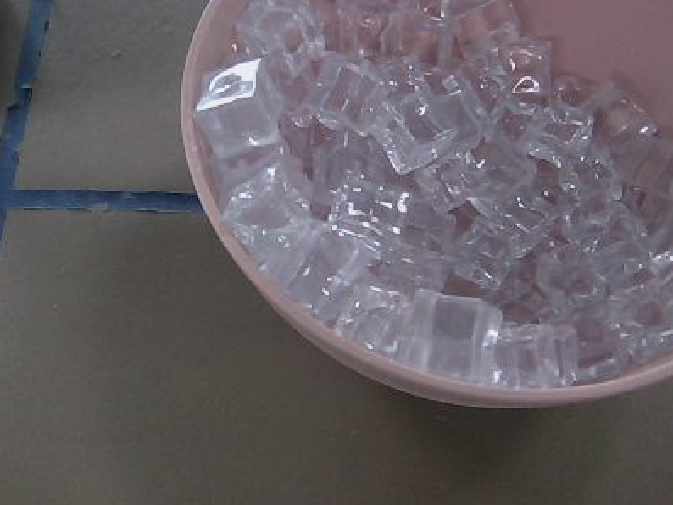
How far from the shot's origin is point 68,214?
0.338 metres

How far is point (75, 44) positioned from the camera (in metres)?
0.376

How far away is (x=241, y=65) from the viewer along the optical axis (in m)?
0.267

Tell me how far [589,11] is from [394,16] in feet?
0.257

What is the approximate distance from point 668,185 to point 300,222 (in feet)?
0.444

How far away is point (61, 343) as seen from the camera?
31.4cm

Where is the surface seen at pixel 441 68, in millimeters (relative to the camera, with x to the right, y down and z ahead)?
(42, -74, 316)

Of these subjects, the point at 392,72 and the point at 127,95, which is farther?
the point at 127,95

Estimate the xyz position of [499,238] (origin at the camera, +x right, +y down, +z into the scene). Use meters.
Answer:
(0.059, -0.005, 0.287)

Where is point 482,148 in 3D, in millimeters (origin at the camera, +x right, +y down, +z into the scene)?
(56, -40, 303)

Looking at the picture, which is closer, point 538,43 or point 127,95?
point 538,43

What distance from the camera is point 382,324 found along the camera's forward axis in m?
0.232

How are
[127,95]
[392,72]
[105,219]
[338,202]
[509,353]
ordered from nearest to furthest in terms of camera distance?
[509,353]
[338,202]
[392,72]
[105,219]
[127,95]

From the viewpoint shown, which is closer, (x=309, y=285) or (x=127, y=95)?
(x=309, y=285)

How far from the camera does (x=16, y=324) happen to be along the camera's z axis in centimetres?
31.6

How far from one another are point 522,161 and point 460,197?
0.104 ft

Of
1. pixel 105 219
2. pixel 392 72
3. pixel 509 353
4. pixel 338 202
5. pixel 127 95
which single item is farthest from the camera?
pixel 127 95

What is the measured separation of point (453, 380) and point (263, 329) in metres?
0.113

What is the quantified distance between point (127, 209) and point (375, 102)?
120 millimetres

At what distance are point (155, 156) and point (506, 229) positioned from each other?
0.160m

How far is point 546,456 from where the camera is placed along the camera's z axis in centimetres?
30.5

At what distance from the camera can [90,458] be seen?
0.971ft

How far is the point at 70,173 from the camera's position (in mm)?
347
